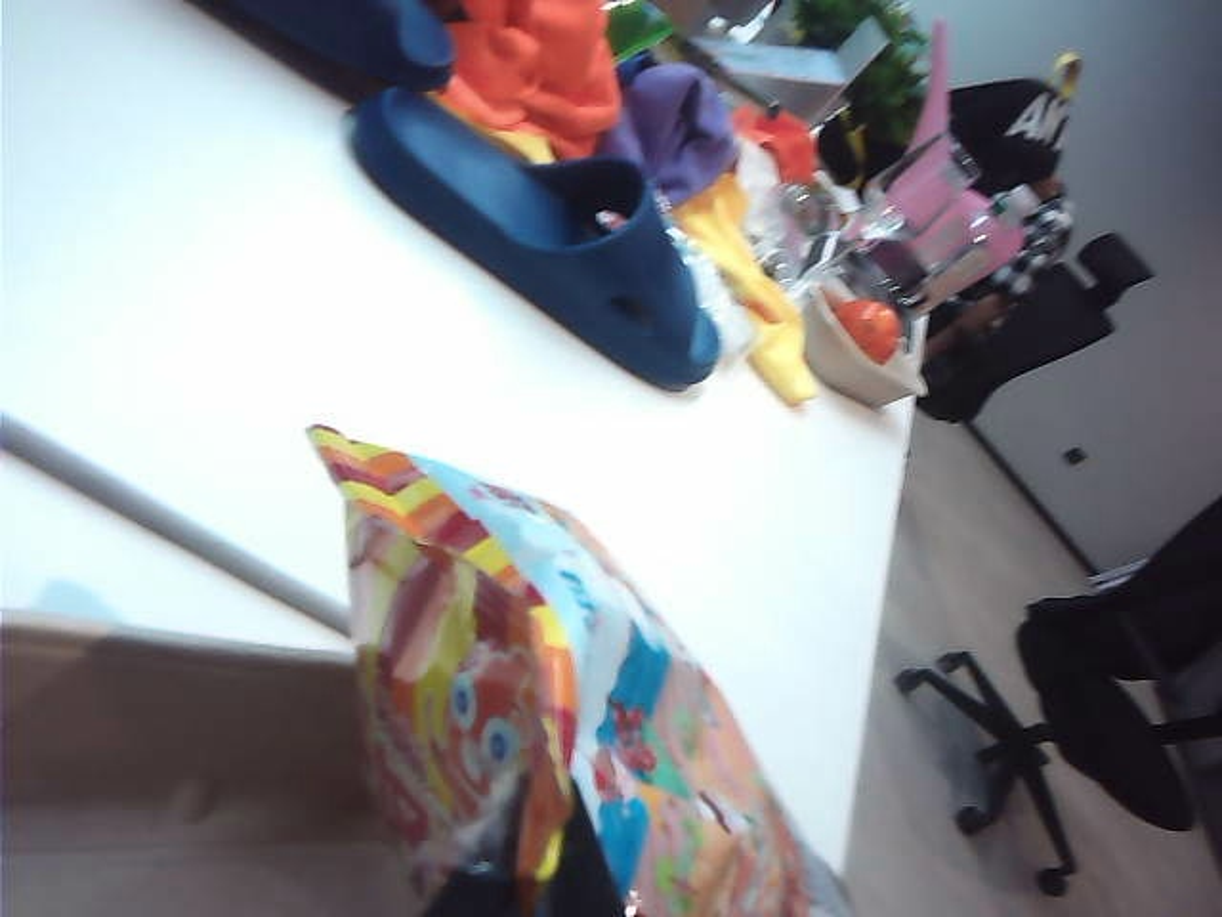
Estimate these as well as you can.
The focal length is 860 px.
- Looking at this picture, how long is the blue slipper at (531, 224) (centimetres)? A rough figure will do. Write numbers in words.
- twenty-six centimetres
